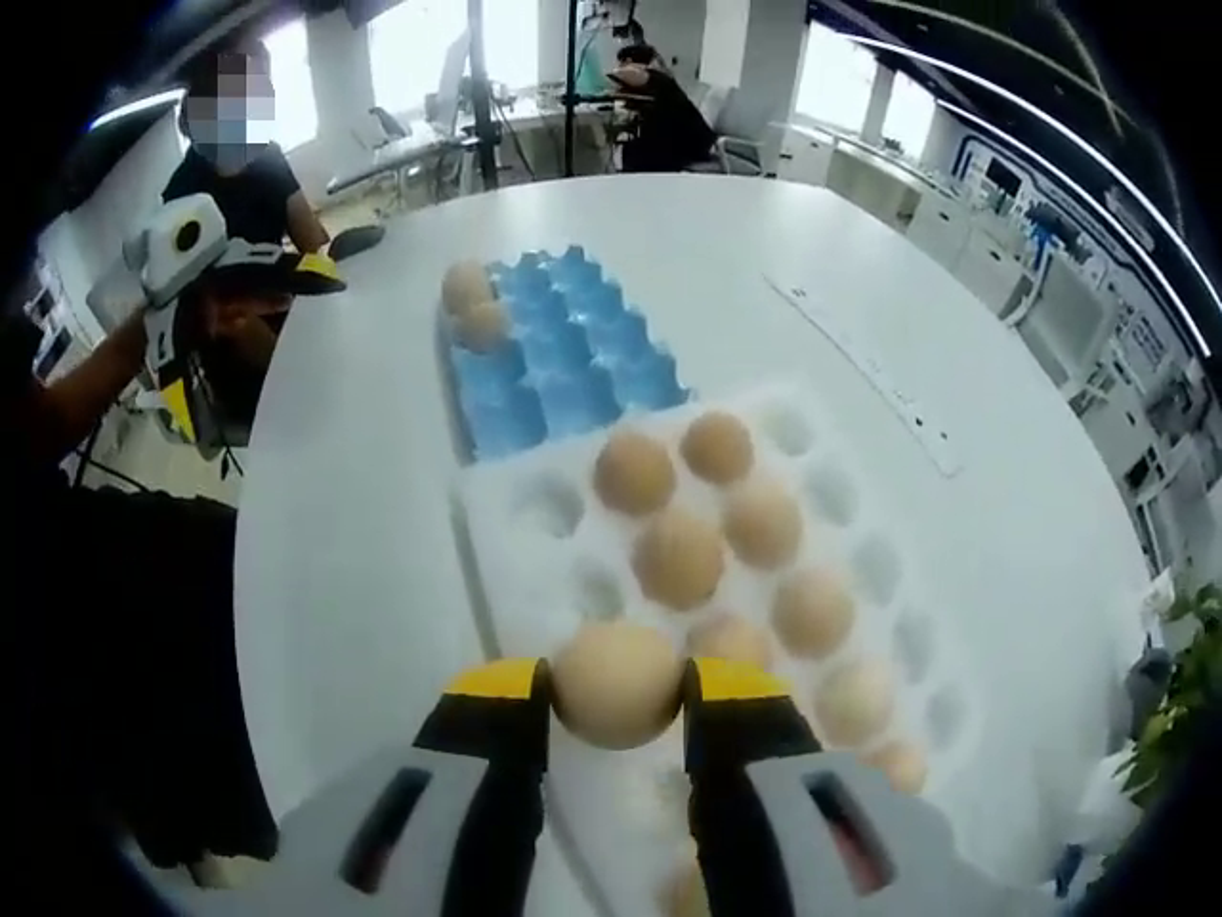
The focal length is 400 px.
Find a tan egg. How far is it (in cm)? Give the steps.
Location: (676, 553)
Edges: (637, 538), (719, 579)
Apparent span = √((719 - 637)² + (579 - 538)²) = 92 px
True span ≈ 4.4 cm
Depth = focal length × true span / apparent span = 400 × 4.4 / 92 = 19.1 cm
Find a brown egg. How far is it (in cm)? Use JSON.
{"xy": [617, 677], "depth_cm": 9.3}
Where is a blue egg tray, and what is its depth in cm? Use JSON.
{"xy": [579, 363], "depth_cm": 27.2}
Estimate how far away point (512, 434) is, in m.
0.234
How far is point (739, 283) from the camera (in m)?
0.400
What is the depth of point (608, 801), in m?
0.131
